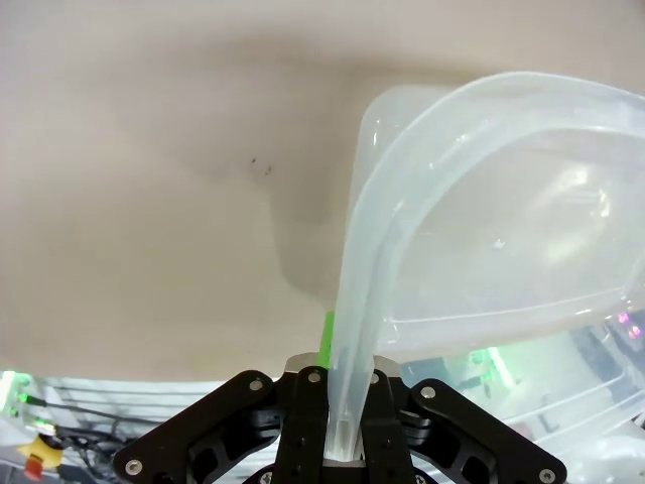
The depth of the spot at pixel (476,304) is 23cm.
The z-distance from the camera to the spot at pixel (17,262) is 17cm.
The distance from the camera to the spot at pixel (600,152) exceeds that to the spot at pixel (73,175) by 3cm.
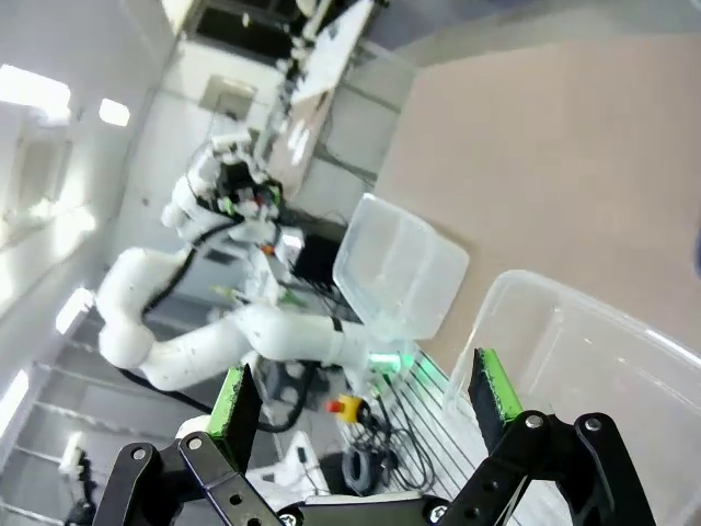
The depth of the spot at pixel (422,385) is 90cm.
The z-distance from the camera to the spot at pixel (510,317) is 53cm.
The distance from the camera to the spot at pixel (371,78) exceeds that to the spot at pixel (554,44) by 254cm.
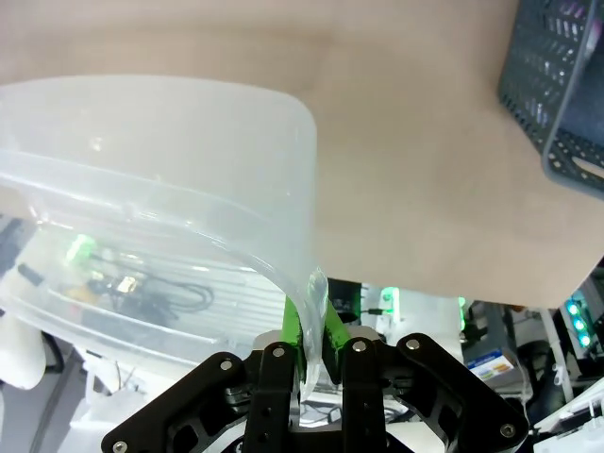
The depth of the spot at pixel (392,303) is 64cm.
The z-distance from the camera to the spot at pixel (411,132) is 32cm.
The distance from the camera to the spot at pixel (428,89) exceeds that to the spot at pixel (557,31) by 13cm.
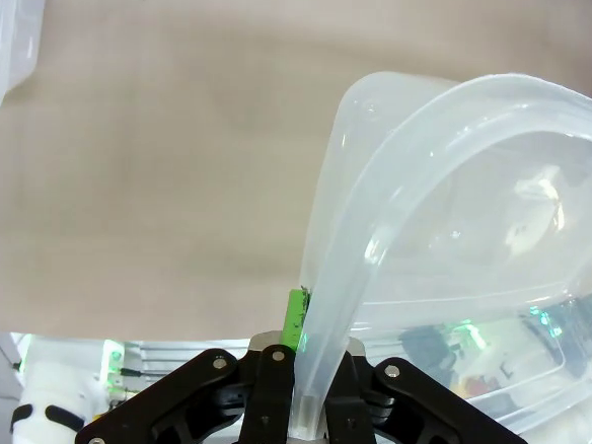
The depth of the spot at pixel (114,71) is 24cm.
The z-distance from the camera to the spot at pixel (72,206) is 28cm.
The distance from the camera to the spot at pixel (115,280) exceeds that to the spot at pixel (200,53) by 8cm.
